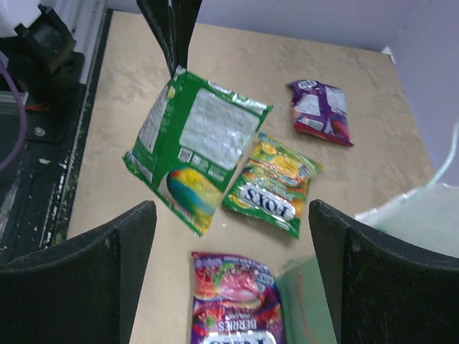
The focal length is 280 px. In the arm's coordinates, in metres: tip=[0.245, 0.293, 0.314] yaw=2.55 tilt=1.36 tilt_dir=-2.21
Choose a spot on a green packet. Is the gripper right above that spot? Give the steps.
Green packet: at (199, 127)
Where the gripper would land: (189, 276)
Offset right in the picture: about -0.015 m, ignoring height (the point only appears right of the landing spot because of the viewpoint)
Offset up in the picture: about 0.100 m
Picture right, in the arm's axes = (cos(yaw), sin(yaw)) = (cos(2.55), sin(2.55)) = (-0.830, 0.558)
Picture up, in the arm's axes = (-sin(yaw), cos(yaw)) = (-0.558, -0.830)
Move = offset right * picture right + offset up * picture up = -0.015 * (-0.830, 0.558) + 0.100 * (-0.558, -0.830) = (-0.043, -0.091) m
Target = tip + move = (0.245, 0.293) + (-0.043, -0.091) = (0.202, 0.202) m
Length of the move = sqrt((-0.043)^2 + (-0.091)^2) = 0.101 m
Lined up (within 0.02 m)? 0.101 >= 0.02, so no
